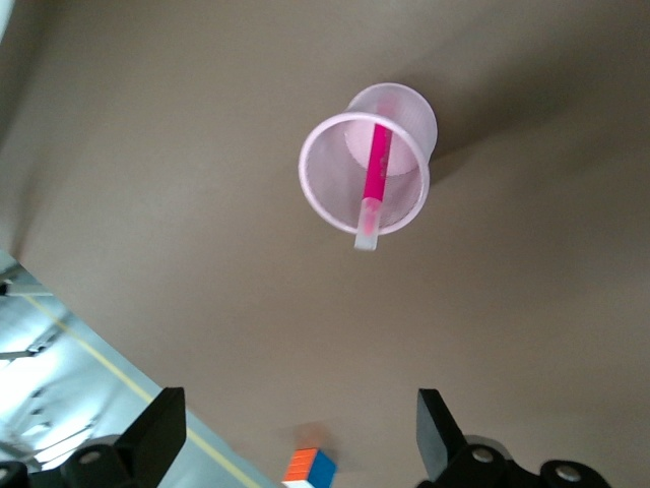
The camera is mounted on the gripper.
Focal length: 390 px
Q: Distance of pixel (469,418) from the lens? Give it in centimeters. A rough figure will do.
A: About 53 cm
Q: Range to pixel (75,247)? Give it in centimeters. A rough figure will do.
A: About 58 cm
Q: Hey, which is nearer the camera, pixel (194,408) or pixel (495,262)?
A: Pixel (495,262)
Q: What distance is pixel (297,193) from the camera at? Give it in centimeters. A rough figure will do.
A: About 40 cm
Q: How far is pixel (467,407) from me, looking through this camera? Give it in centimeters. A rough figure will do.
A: About 51 cm
